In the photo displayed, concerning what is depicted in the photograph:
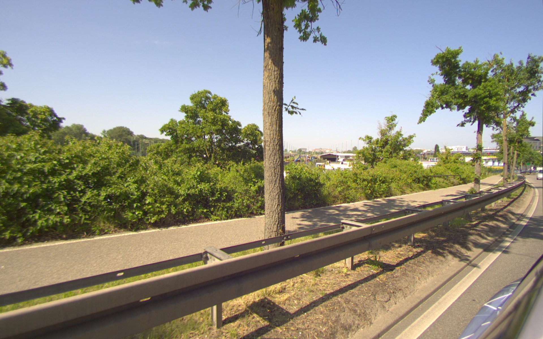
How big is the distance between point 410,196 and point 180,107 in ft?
36.1

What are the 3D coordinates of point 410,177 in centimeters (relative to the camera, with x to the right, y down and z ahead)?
(765, 57, 1510)

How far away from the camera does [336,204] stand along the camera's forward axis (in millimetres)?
9303

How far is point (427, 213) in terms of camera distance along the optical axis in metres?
8.22

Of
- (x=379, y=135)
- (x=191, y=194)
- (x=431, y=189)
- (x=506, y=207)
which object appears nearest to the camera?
(x=191, y=194)

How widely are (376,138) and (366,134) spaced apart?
30.0 inches

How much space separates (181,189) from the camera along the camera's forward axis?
6228 millimetres

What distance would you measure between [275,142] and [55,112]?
713cm

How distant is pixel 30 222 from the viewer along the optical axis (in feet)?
14.6

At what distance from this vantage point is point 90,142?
5.45 meters

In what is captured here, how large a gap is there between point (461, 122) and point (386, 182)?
3855 mm

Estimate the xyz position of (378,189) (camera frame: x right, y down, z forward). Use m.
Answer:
(4.74, 0.98, 12.04)

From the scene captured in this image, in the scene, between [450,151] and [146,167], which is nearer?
[146,167]

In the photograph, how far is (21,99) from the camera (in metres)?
7.05

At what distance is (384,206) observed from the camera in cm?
937

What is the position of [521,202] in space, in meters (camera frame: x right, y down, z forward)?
(10.18, 1.39, 11.29)

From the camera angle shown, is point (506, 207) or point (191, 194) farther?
point (506, 207)

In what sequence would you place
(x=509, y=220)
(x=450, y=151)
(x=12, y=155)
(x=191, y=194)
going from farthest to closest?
(x=450, y=151)
(x=509, y=220)
(x=191, y=194)
(x=12, y=155)

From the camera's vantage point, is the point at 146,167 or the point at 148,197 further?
the point at 146,167

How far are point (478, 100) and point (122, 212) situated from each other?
13660mm

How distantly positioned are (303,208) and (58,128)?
706 cm

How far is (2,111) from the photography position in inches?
239

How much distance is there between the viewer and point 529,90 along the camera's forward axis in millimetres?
18606
